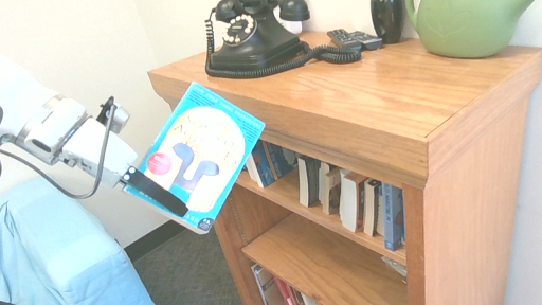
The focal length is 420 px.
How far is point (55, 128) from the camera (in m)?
0.485
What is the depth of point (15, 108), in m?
0.506
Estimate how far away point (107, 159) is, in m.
0.498
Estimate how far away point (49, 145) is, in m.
0.484
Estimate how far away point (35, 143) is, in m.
0.507
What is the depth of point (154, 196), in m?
0.593
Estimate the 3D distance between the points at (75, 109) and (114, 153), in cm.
6.8
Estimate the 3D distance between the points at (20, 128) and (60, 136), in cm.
6.9
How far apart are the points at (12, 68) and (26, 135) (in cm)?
8.4
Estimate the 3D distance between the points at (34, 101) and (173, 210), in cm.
21.9
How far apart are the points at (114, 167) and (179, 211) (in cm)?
13.6
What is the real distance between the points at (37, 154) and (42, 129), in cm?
5.8
